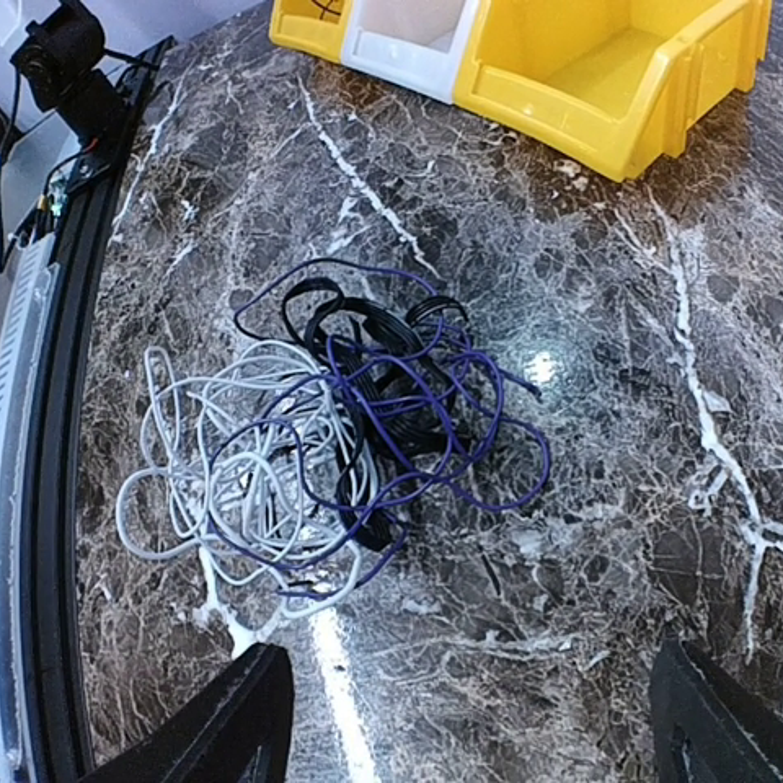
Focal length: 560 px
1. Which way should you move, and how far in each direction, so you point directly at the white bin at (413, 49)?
Move the gripper 3.6 cm left and 15.0 cm up.
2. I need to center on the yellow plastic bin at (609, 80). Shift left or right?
For the yellow plastic bin at (609, 80), it's right.
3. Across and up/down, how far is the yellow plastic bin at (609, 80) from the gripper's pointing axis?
The in-plane displacement from the gripper axis to the yellow plastic bin at (609, 80) amounts to 8.8 cm right and 13.3 cm up.
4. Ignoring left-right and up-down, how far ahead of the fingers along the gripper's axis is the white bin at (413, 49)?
The white bin at (413, 49) is 30.5 cm ahead.
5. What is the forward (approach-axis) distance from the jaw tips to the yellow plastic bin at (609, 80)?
About 30.8 cm, forward only.
